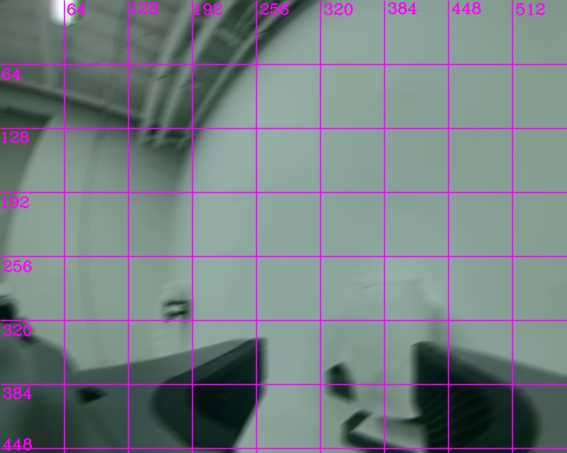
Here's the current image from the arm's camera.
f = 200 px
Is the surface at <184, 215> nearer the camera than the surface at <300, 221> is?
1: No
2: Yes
1
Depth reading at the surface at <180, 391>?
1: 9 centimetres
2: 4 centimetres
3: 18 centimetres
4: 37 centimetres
2
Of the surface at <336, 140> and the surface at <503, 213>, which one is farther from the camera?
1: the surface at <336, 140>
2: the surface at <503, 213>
1
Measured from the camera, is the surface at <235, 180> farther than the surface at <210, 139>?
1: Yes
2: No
2
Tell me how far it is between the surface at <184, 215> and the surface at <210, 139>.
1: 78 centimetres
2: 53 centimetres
2
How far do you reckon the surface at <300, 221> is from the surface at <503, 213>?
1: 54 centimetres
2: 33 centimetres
2
